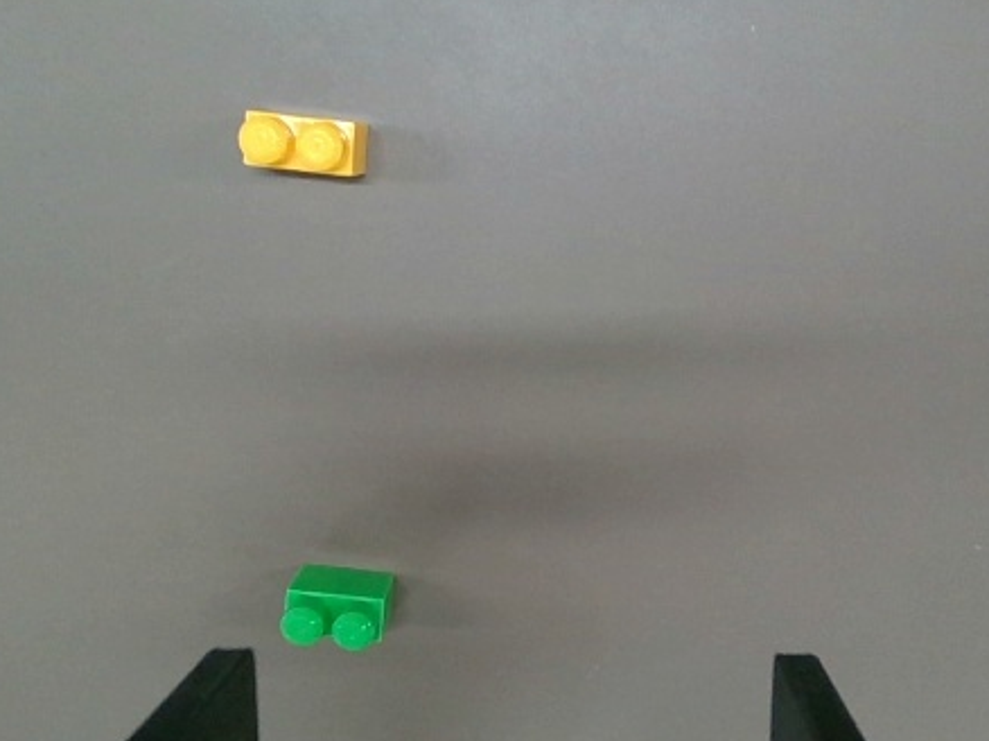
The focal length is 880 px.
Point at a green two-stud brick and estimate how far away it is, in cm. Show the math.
Position in the image: (342, 606)
Endpoints: (285, 602), (390, 613)
Size in pixels = √((390 − 285)² + (613 − 602)²) = 106 px
Physical size ≈ 6.7 cm
Distance from the camera = focal length × physical size / size in pixels = 880 × 6.7 / 106 = 55.6 cm
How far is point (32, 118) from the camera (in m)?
0.524
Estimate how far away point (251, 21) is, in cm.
51.8
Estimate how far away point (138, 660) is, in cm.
59.8
